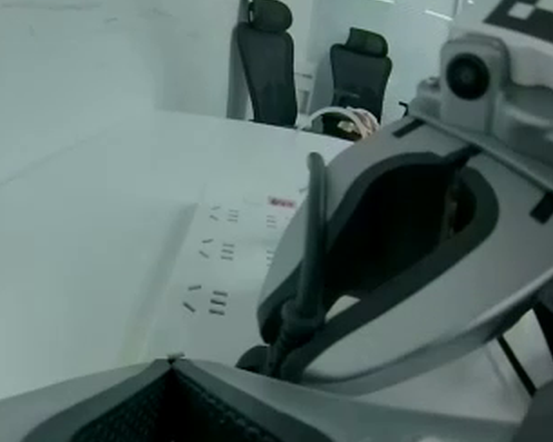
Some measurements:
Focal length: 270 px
Please tell me the depth of pixel <115, 13> as seen from the camera. 337 mm
Give the depth of pixel <129, 430> relative to the camera. 61 mm
pixel <261, 49> or pixel <198, 176> nearer to camera Pixel <198, 176>
What's the camera depth reading for pixel <240, 201>? 230 mm
Pixel <33, 158> — depth? 253 mm
I need to know if pixel <149, 87> is closer than 1000 mm to the camera. Answer yes or no. Yes
Please give distance of pixel <33, 158> from pixel <261, 49>. 1166 mm
